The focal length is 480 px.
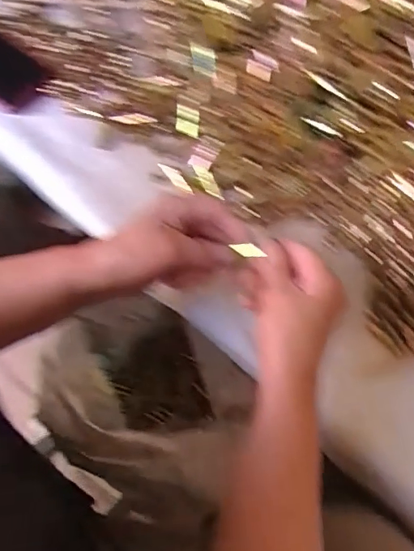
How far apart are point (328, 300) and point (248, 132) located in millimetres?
240

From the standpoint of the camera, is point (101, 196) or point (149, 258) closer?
point (149, 258)

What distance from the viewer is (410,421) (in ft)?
1.44

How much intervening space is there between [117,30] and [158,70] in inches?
3.06

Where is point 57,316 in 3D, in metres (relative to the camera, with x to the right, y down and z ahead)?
(-0.125, 0.037, 0.418)

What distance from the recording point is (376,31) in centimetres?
52.8

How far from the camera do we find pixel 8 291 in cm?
39.8

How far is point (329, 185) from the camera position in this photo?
1.698 ft

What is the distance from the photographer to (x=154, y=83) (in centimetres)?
55.9

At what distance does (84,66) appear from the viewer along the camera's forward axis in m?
0.58

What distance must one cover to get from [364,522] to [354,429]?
0.09m

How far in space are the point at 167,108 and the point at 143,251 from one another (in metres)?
0.22

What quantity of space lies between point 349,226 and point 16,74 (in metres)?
0.39

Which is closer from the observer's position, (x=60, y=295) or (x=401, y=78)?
(x=60, y=295)

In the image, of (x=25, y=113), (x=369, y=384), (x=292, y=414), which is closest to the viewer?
(x=292, y=414)

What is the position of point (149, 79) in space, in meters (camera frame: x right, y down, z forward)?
(-0.060, -0.213, 0.563)

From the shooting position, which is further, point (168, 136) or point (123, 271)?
point (168, 136)

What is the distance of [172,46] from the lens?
57.6 cm

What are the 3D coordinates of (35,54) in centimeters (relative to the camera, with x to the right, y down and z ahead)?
(-18.6, -24.0, 58.3)

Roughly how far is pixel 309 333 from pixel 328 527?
0.19 m

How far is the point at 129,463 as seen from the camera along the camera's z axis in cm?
48.8

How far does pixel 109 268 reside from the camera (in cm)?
40.0

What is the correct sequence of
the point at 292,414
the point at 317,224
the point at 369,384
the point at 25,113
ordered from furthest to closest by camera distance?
the point at 25,113 > the point at 317,224 > the point at 369,384 > the point at 292,414
